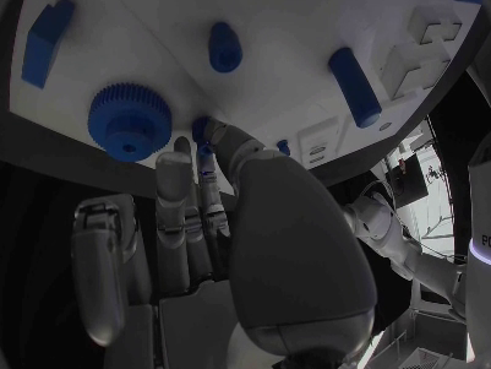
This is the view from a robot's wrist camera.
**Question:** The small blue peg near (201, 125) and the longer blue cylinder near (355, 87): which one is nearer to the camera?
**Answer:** longer blue cylinder

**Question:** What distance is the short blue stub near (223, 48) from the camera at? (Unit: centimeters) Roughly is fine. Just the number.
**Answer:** 5

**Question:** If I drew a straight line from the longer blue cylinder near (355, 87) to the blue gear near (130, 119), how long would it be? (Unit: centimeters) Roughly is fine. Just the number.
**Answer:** 13

